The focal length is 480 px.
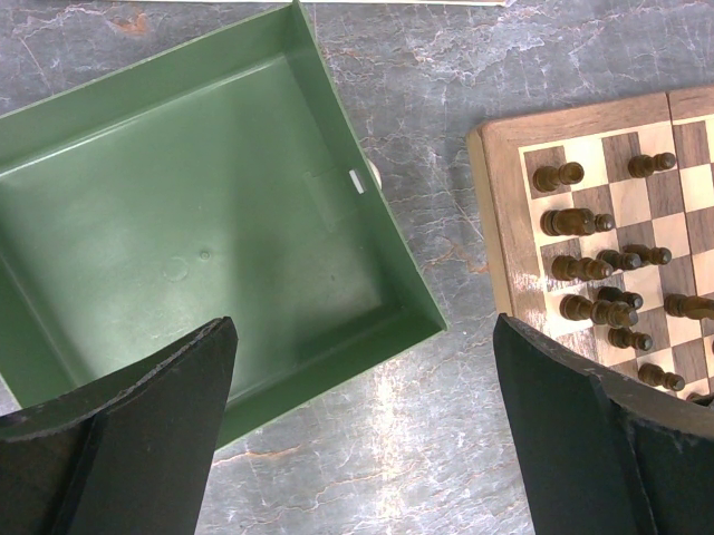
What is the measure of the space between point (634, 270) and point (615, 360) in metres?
0.063

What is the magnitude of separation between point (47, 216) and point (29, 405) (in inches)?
4.11

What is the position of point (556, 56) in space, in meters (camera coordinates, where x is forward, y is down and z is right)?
(0.333, -0.149, 0.140)

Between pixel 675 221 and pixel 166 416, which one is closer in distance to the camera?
pixel 166 416

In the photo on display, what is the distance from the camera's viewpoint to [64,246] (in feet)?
0.888

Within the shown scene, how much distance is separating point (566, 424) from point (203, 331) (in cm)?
9.0

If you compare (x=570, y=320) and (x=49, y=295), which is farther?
(x=570, y=320)

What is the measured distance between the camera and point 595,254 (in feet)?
1.040

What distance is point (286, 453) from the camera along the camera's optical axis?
0.303m

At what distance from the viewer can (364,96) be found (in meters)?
0.305

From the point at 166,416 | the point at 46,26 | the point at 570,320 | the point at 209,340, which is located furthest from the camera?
the point at 570,320

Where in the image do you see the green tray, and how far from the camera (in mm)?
(169,213), 282 mm

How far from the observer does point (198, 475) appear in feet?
0.380

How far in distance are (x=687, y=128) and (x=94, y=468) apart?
39.5cm

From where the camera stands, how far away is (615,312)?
303mm

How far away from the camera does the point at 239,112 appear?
288 millimetres

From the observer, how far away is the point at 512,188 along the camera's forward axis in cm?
30.2

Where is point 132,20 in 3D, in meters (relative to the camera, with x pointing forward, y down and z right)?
(0.274, -0.140, -0.127)

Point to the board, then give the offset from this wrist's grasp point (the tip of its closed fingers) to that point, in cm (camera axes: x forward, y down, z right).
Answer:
[502,180], offset (15.2, -7.4, 8.9)
